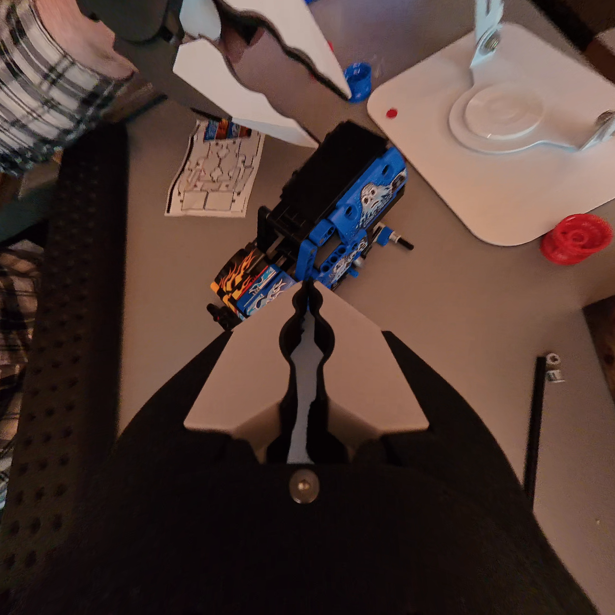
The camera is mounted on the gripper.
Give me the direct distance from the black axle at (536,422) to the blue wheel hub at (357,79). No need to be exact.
~0.36 m
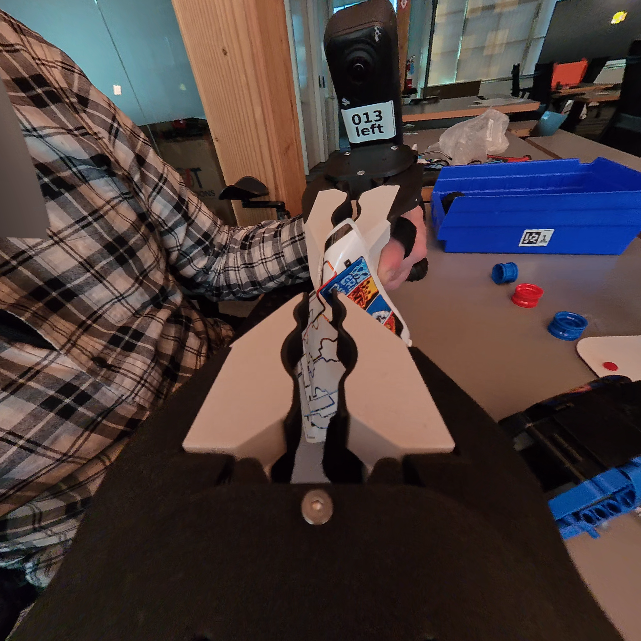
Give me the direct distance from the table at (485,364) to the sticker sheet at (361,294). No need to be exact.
~0.23 m
